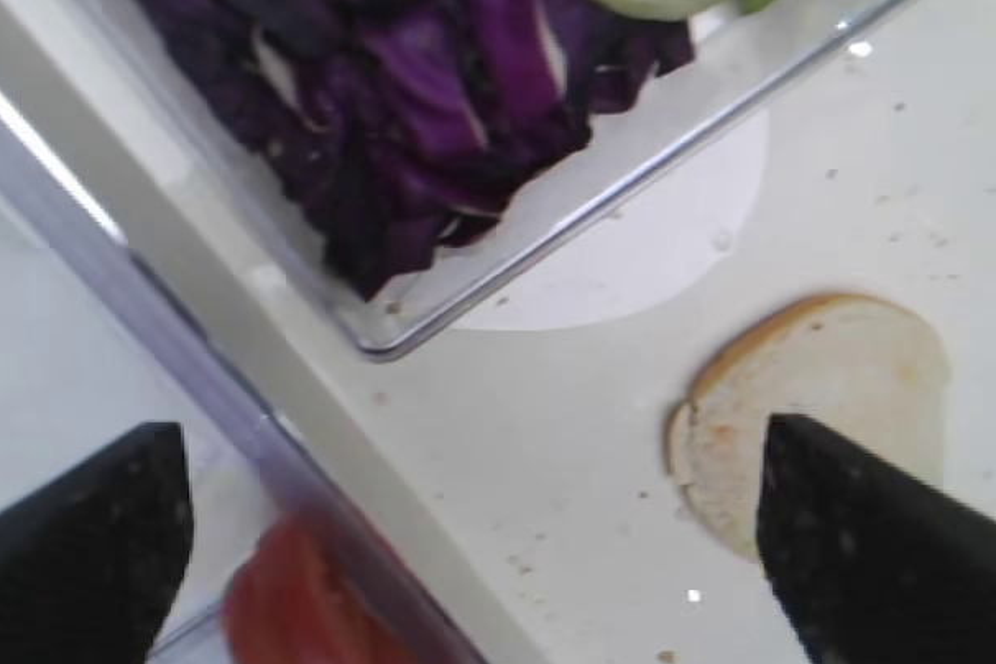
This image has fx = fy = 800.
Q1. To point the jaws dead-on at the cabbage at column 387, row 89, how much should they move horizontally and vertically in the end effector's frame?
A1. Move 0.7 inches to the left and 1.8 inches up.

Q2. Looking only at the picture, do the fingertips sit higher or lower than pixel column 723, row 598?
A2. The fingertips are higher in the picture.

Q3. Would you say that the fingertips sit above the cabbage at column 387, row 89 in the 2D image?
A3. No.

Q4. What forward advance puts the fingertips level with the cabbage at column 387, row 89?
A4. 3.2 inches or so.

